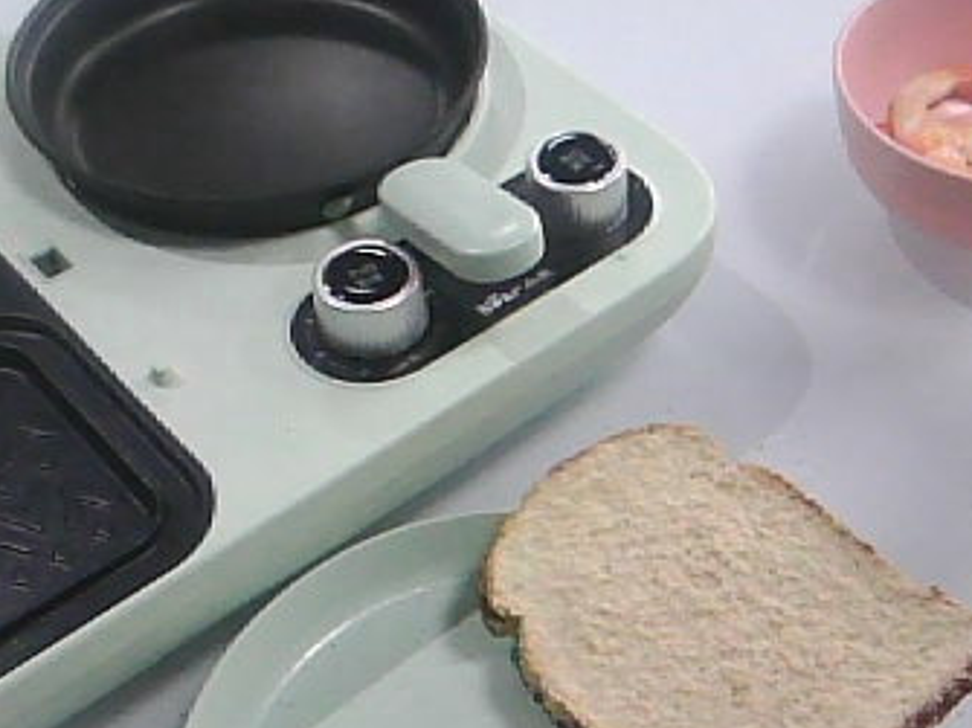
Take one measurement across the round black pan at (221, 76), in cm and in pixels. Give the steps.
Physical size ≈ 16.0 cm
Edges: (7, 79), (477, 79)
Size in the image = 477 − 7 = 470 px
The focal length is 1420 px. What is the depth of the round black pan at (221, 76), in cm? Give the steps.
Depth = focal length × physical size / size in the image = 1420 × 16.0 / 470 = 48.3 cm
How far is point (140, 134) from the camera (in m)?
0.509
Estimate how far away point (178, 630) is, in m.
0.408
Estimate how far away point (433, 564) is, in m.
0.454
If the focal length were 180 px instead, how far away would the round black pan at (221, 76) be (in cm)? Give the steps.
Depth = focal length × physical size / size in the image = 180 × 16.0 / 470 = 6.1 cm
